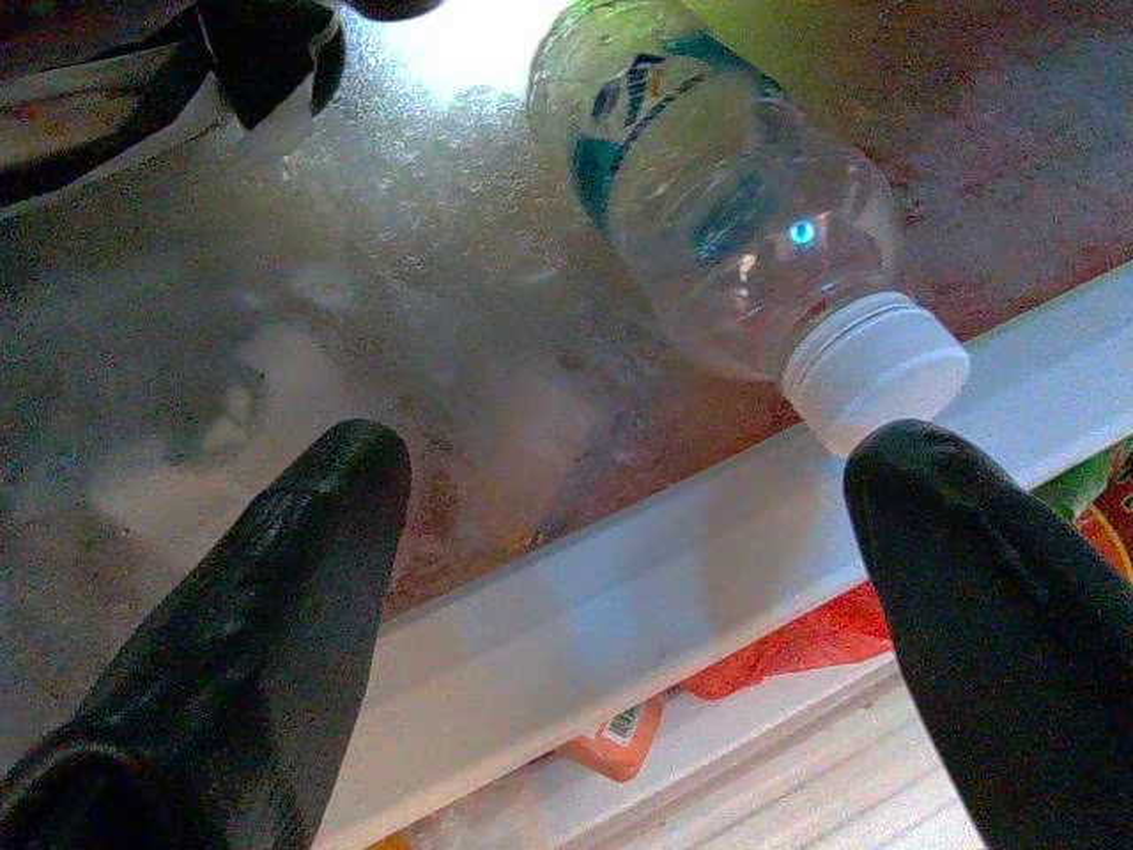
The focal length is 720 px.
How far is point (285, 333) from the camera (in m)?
0.17
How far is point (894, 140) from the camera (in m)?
0.19
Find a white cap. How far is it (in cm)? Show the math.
Pixel: (878, 363)
Endpoints: (807, 424), (938, 321)
Span in pixels = sqrt((938 - 807)**2 + (424 - 321)**2) = 167 px
True span ~ 2.6 cm
Depth = focal length * true span / span in pixels = 720 * 2.6 / 167 = 11.2 cm
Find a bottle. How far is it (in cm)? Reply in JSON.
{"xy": [753, 225], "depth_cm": 12.6}
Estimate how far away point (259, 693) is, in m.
0.06
